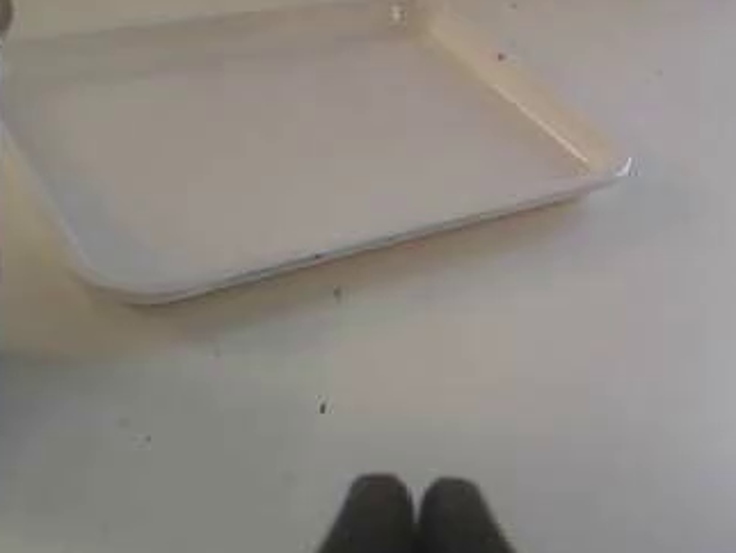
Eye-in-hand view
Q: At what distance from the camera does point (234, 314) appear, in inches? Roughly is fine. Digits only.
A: 15
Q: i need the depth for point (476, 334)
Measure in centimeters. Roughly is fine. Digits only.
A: 39
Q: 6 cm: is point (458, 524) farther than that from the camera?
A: Yes.
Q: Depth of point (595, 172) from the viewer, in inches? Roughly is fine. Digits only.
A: 19
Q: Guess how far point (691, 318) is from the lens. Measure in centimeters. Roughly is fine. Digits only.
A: 41
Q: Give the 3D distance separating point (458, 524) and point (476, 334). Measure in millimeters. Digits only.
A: 282
